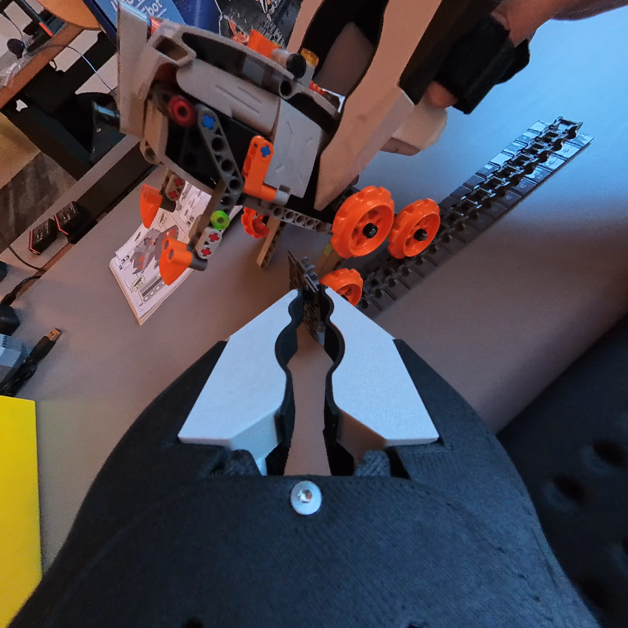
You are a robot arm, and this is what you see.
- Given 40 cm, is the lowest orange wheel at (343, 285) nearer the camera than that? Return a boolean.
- True
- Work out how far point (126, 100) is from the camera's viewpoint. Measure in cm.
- 10.1 cm.
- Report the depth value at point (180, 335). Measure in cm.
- 24.6 cm.
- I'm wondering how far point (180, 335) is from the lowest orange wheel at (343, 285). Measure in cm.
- 17.1 cm.
